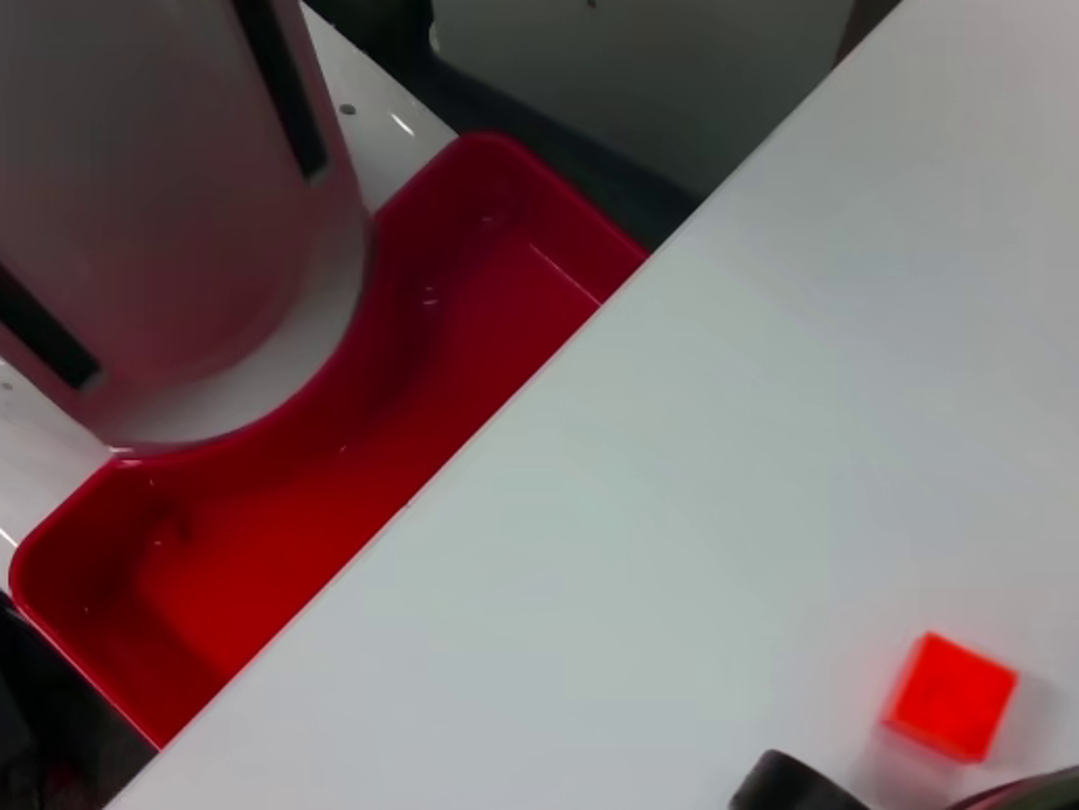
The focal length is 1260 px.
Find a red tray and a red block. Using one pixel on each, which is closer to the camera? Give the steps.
Red tray: at (180, 559), depth ≈ 73.5 cm
Red block: at (952, 694), depth ≈ 20.0 cm
Depths: 20.0 < 73.5
Closer: red block
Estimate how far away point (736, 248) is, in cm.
23.3
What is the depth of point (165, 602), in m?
0.728
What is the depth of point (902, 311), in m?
0.230
